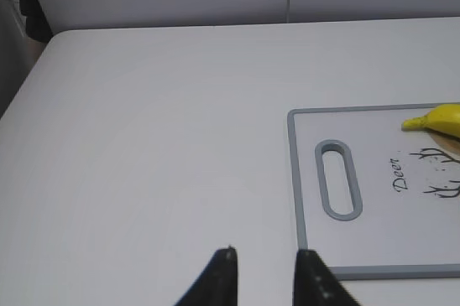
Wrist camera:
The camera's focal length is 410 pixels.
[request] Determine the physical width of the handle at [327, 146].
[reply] 4.0 cm.
